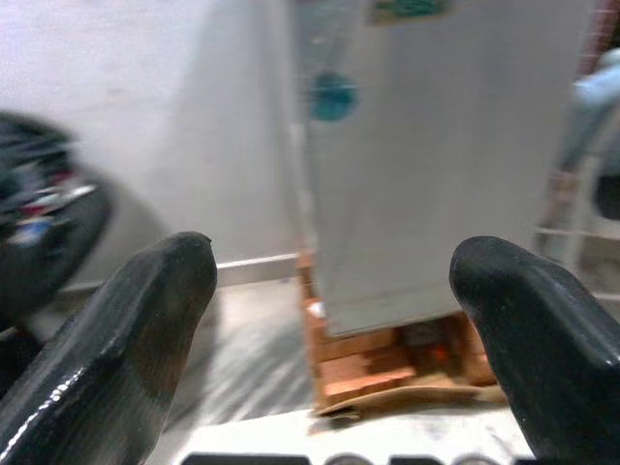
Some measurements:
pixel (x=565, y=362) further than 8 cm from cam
no
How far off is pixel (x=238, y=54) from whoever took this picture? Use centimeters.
94.4 cm
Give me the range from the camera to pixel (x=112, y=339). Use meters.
0.061 m
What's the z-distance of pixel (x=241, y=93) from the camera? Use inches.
39.1 in
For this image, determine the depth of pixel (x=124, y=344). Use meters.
0.061 m
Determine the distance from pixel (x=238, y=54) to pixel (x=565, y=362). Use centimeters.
101.1 cm
